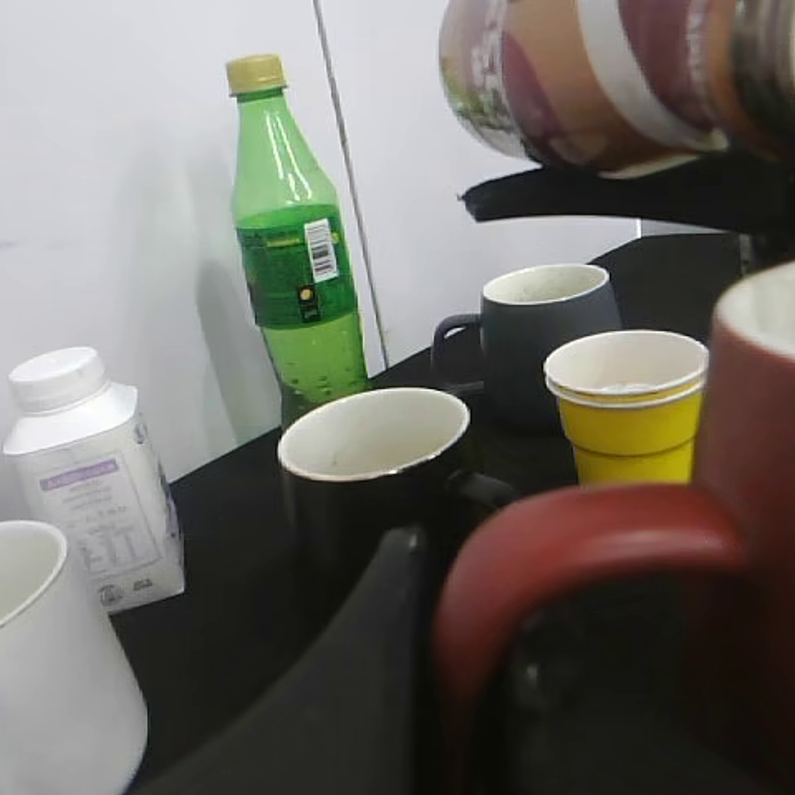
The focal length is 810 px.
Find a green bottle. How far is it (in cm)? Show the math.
Position in the image: (289, 247)
Endpoints: (238, 247), (342, 225)
Apparent size = √((342 − 238)² + (247 − 225)²) = 106 px
Actual size ≈ 5.9 cm
Distance from the camera = focal length × actual size / apparent size = 810 × 5.9 / 106 = 45.1 cm
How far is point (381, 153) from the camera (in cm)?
61.4
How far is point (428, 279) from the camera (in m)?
0.662
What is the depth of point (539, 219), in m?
0.762
